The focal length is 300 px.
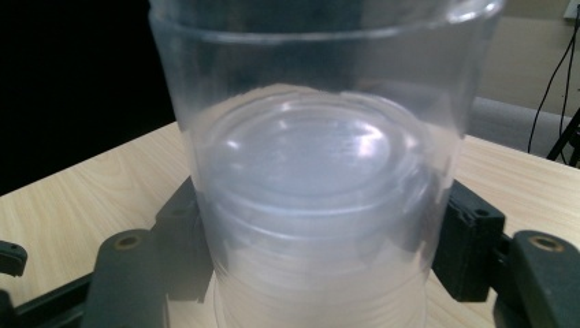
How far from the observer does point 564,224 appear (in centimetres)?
26.3

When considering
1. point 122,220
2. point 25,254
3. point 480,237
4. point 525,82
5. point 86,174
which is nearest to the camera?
point 480,237

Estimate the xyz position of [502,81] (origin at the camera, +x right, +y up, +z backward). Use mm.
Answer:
(929, 359, -1286)

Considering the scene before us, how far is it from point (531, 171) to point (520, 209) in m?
0.071

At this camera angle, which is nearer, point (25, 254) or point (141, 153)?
point (25, 254)

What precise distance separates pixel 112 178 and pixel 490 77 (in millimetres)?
1518

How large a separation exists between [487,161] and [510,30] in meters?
1.191

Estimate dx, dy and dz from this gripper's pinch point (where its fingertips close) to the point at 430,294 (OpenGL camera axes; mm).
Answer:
(96, -91, -108)

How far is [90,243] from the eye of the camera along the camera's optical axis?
0.286 meters

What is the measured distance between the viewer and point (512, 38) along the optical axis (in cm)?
119.0

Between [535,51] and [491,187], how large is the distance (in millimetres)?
1221

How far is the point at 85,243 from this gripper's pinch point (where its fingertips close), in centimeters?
27.9

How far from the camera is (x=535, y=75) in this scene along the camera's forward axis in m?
1.186

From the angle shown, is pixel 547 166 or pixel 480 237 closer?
pixel 480 237

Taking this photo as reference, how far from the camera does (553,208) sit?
0.279 m

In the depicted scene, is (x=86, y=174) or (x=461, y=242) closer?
(x=461, y=242)

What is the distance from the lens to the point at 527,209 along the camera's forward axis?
28.0 centimetres

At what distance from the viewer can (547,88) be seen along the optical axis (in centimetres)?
110.2

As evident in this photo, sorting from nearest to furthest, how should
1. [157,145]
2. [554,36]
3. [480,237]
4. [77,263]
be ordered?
[480,237] < [77,263] < [157,145] < [554,36]

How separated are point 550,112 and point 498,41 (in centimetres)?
35.2

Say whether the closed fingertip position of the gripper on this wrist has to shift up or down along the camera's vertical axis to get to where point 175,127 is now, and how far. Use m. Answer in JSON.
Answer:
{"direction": "up", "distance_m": 0.062}

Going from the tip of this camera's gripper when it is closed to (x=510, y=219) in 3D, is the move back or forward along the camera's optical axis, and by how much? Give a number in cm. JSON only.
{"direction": "forward", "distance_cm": 15.9}

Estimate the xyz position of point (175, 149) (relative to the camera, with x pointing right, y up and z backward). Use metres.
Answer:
(-0.157, 0.019, -0.411)

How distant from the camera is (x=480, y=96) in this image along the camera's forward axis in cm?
138.0

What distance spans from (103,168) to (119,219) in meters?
0.114

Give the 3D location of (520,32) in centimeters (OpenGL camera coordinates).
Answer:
(90.7, 51.7, -115.9)

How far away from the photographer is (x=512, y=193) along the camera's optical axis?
0.979 feet
